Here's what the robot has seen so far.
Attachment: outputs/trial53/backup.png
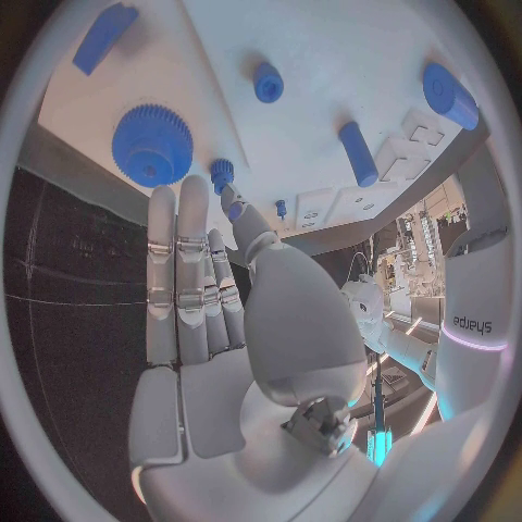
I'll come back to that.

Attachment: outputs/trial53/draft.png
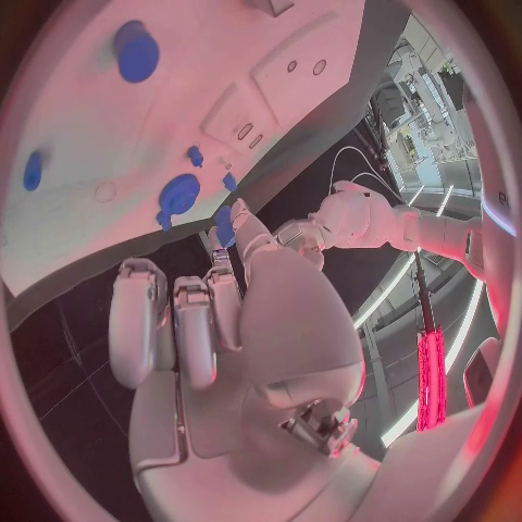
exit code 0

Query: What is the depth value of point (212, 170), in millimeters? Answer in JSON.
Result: {"value_mm": 201}
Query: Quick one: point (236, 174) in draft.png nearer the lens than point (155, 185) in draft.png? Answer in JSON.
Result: {"value": false}
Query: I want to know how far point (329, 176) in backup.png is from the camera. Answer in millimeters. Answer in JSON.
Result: {"value_mm": 153}
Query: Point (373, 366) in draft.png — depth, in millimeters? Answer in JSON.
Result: {"value_mm": 1631}
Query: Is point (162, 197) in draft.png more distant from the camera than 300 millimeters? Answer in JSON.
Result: {"value": false}
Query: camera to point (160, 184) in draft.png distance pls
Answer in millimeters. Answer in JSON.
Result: {"value_mm": 145}
